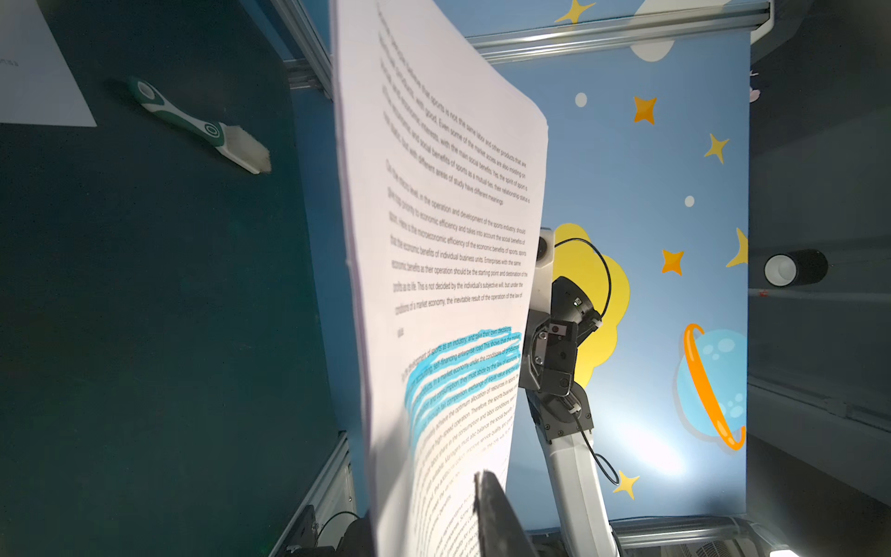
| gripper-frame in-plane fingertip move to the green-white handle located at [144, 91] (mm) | 257 left; 120 up |
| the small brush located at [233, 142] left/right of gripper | left |
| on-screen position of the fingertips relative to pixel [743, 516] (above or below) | above |
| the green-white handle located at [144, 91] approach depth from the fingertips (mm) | 259 |
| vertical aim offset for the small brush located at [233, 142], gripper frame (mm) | 81 up |
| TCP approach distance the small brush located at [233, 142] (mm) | 346 |
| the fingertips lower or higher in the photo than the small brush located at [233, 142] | lower |
